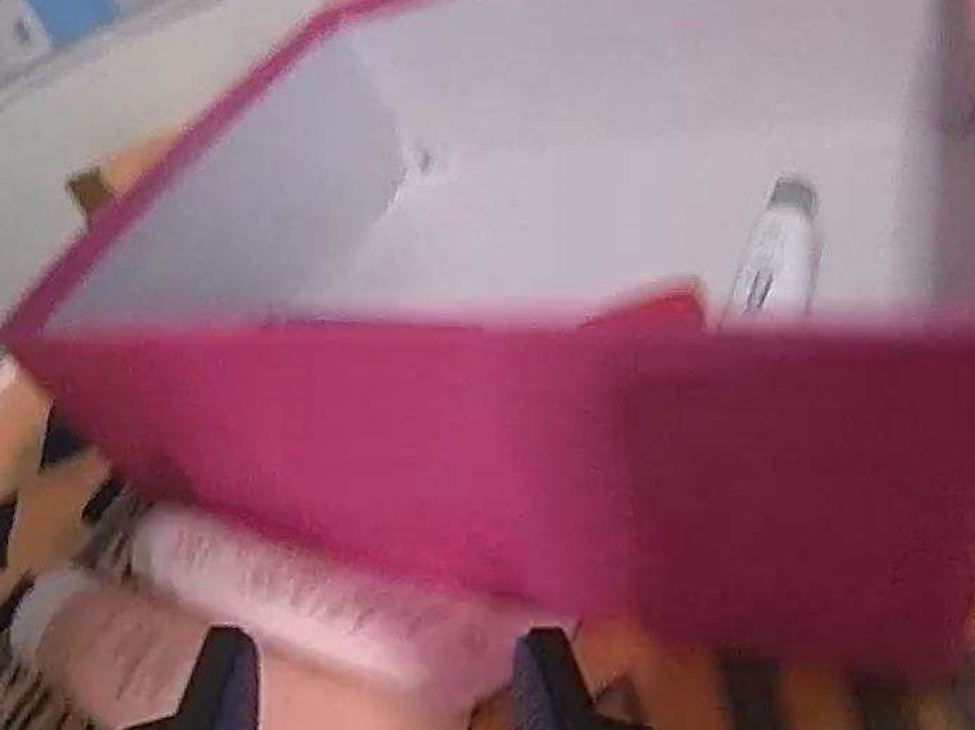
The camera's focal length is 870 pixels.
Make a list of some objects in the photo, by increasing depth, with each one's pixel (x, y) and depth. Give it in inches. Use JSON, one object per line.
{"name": "white bottle", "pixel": [448, 649], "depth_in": 8.0}
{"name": "white bottle", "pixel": [777, 277], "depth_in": 9.4}

